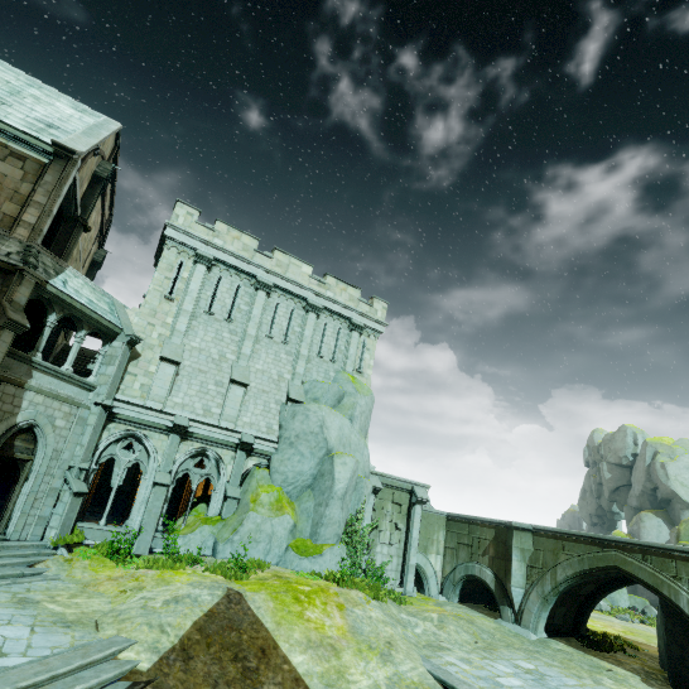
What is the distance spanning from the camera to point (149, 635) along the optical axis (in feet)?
30.3

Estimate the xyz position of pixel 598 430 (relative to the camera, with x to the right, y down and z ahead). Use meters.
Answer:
(40.96, 14.20, 66.62)

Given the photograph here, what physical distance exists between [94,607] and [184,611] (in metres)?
2.68

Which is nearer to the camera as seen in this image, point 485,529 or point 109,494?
point 485,529

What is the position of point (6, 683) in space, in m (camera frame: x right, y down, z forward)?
(-5.69, 5.70, 6.25)

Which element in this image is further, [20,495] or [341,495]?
[341,495]

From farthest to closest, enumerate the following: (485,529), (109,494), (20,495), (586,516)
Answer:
1. (586,516)
2. (109,494)
3. (485,529)
4. (20,495)

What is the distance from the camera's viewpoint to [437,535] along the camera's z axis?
964 inches

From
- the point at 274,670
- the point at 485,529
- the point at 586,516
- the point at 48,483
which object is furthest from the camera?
the point at 586,516

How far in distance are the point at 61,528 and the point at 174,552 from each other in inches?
165

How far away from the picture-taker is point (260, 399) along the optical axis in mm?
20604

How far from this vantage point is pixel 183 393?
731 inches

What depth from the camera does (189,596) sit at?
36.8 feet

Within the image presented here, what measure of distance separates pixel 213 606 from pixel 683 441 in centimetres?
5432

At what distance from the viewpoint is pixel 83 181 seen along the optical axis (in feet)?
63.2

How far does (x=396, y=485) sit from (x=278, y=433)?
7865 mm

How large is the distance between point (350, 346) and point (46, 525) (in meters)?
16.7

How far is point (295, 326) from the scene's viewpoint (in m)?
23.1

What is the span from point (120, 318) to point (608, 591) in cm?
2656

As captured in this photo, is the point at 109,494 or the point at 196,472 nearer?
the point at 196,472

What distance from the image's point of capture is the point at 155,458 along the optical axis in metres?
17.3

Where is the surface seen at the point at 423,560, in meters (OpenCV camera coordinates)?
(4.57, 12.78, 23.32)

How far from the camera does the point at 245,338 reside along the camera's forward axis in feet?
68.9
